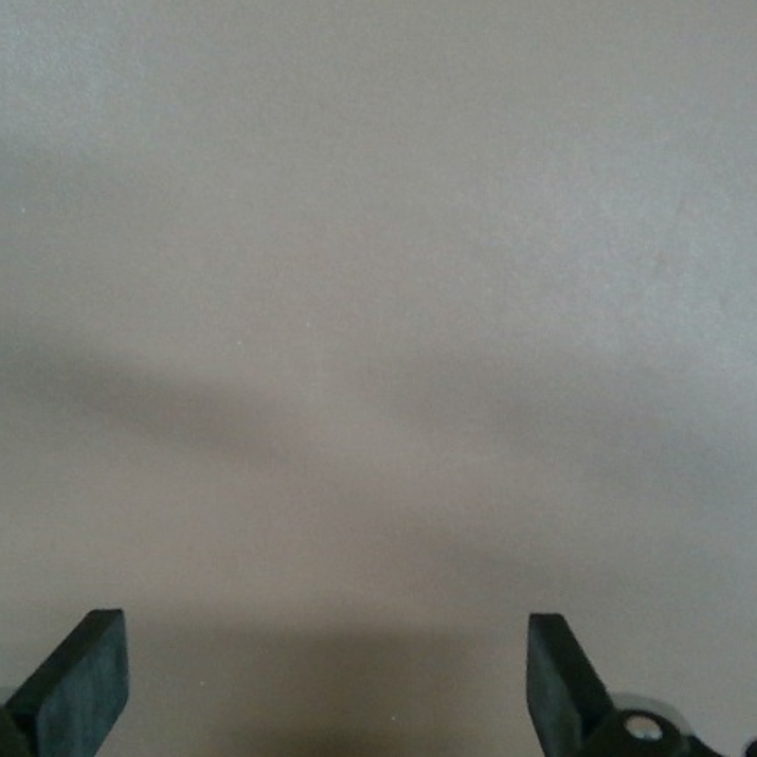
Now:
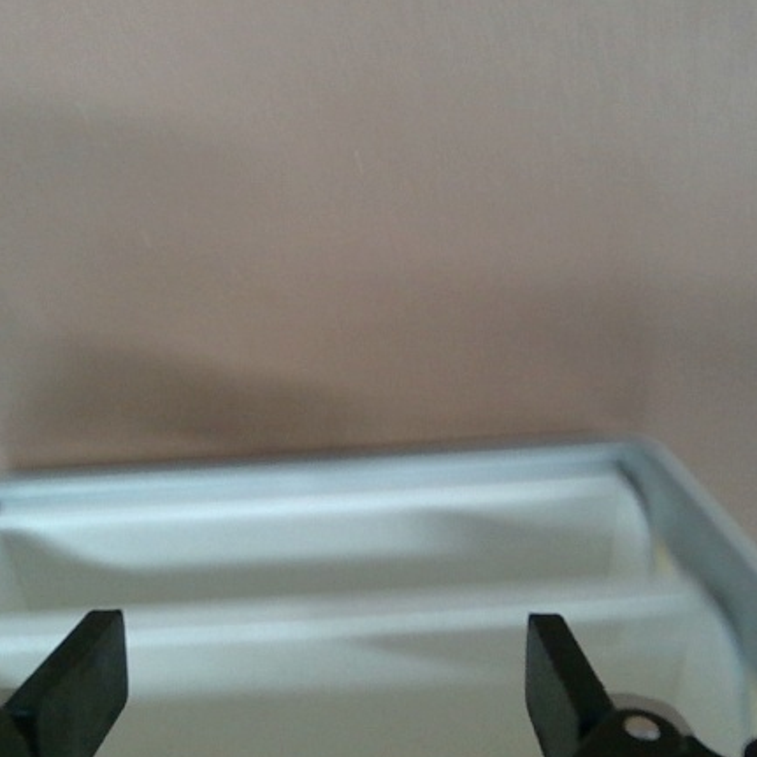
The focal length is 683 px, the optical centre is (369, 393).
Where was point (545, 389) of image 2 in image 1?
out of view
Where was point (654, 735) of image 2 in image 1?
on the gripper
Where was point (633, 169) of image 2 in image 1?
hidden
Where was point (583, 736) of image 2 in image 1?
on the gripper
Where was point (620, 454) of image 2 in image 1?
out of view
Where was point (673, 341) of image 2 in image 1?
out of view
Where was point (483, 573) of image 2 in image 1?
out of view
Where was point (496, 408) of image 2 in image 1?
out of view
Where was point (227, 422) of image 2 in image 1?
out of view
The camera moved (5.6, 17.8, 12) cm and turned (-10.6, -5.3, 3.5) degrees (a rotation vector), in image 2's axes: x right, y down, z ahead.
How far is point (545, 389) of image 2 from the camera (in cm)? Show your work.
In image 1: out of view, so can't triangulate
Depth: about 27.2 cm
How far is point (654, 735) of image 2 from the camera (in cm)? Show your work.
In image 1: it moves with the camera, so can't triangulate
Depth: about 10.1 cm
